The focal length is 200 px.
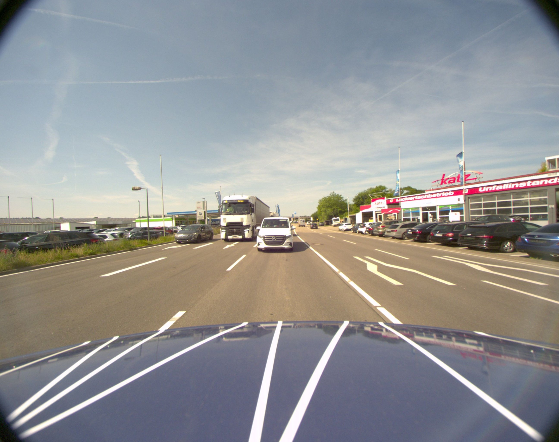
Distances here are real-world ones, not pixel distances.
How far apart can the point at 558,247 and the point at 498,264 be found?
188 cm

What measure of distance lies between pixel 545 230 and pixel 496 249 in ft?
5.77

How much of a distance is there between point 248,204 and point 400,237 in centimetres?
1321

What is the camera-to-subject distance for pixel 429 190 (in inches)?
1217

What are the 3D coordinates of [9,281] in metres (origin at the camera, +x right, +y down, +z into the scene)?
(-8.35, 1.80, 6.06)

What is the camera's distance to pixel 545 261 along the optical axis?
25.5 ft

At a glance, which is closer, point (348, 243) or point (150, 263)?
point (150, 263)

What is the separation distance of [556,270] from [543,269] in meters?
0.27

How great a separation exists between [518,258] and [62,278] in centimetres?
1677

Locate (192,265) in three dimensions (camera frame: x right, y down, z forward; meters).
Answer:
(-3.54, 1.71, 7.92)

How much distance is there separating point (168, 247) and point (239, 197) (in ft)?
20.8

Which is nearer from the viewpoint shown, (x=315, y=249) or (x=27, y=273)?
(x=27, y=273)

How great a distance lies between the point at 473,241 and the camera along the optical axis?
33.2 feet

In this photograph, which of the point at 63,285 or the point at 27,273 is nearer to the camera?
the point at 63,285

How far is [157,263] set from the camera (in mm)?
8486

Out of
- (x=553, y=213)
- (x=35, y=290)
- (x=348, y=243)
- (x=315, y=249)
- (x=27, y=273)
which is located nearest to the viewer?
(x=35, y=290)

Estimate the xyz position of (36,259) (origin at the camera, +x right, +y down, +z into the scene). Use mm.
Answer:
(-9642, 1419, 7767)

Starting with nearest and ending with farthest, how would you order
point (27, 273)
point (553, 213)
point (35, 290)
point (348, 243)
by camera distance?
point (35, 290), point (27, 273), point (348, 243), point (553, 213)

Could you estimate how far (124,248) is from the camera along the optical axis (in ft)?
37.2

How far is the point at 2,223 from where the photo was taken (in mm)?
50340

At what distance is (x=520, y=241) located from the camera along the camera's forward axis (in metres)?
8.02

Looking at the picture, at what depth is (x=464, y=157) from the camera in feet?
71.7

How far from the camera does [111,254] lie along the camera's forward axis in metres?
10.4
